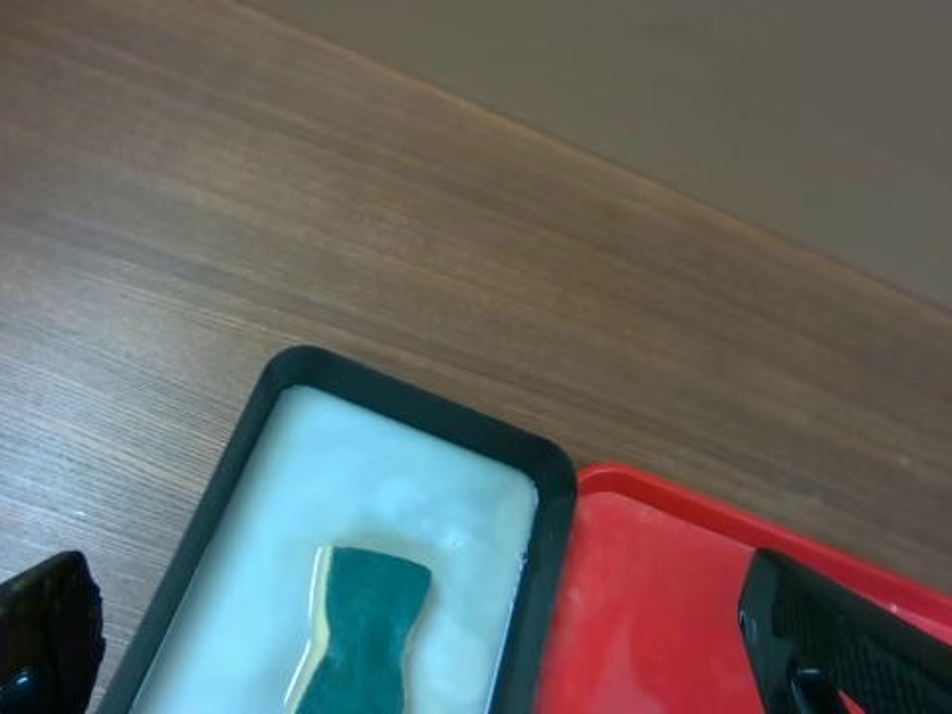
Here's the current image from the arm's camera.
In the pointing direction, the distance still to close between the jaws and the red tray at pixel 647,653 is 186 mm.
In the pointing direction, the distance still to close between the jaws and the green sponge at pixel 369,594 is 168 mm.
For a straight-on approach to the green sponge at pixel 369,594, shift the end effector 26 mm to the left and 177 mm down.
